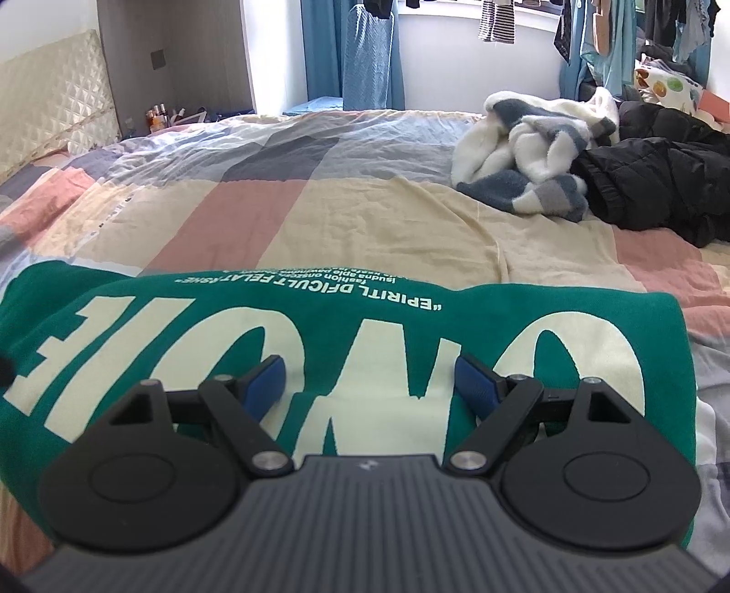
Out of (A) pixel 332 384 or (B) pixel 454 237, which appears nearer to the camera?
(A) pixel 332 384

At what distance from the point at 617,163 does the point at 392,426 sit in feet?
1.510

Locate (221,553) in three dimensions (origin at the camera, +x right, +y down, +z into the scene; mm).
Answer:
(-21, 38, 33)

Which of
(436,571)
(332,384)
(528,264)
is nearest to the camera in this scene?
(436,571)

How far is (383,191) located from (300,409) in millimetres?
372

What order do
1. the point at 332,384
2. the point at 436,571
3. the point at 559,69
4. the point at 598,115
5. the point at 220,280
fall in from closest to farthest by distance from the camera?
the point at 436,571
the point at 332,384
the point at 220,280
the point at 598,115
the point at 559,69

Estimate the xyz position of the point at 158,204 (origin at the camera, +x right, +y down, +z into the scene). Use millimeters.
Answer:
(-379, -140, 505)

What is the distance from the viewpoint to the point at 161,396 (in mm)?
74

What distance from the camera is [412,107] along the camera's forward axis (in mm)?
1980

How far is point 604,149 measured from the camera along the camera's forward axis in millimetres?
383

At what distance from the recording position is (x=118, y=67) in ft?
2.765

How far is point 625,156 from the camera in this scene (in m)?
0.364

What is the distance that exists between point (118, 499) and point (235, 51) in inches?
61.84

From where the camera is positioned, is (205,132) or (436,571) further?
(205,132)

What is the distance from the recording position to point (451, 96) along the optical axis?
74.59 inches

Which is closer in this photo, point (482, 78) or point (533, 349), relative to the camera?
point (533, 349)

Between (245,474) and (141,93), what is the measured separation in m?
1.611

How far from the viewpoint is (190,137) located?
76.2cm

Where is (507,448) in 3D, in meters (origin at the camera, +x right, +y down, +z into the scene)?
(0.029, 0.035, 0.062)

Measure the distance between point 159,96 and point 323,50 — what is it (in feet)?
3.396

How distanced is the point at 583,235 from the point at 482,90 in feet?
6.432

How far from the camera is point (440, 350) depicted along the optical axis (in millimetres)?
138

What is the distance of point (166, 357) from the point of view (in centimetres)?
12.7
